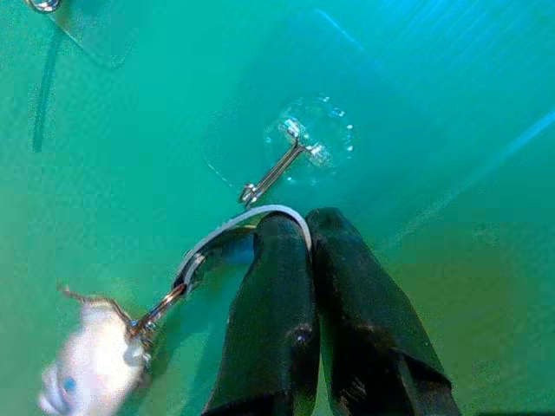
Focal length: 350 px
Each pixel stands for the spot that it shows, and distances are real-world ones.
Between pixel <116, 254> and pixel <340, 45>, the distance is 10 centimeters.
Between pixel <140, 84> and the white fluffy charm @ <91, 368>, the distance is 10 centimeters.
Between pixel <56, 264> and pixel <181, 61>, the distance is 10 centimeters.
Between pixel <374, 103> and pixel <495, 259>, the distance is 5 centimeters.
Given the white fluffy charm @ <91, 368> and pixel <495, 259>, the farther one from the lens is the white fluffy charm @ <91, 368>.
